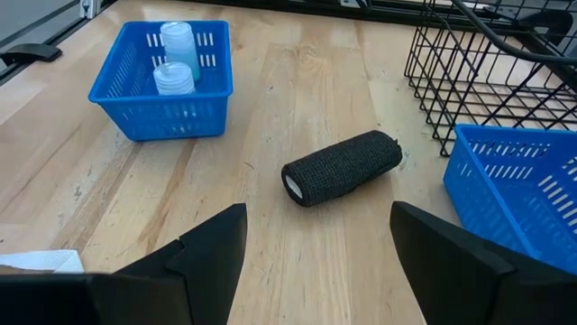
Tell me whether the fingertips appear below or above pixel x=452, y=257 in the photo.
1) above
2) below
1

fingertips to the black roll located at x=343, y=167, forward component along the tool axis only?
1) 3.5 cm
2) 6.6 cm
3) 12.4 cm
3

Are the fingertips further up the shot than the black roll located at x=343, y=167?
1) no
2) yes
1

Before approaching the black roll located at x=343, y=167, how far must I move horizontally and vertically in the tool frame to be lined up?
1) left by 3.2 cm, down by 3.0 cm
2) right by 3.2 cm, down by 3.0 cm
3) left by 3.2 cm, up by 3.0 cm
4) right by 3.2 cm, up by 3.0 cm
2

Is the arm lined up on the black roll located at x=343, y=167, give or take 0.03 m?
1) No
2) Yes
1

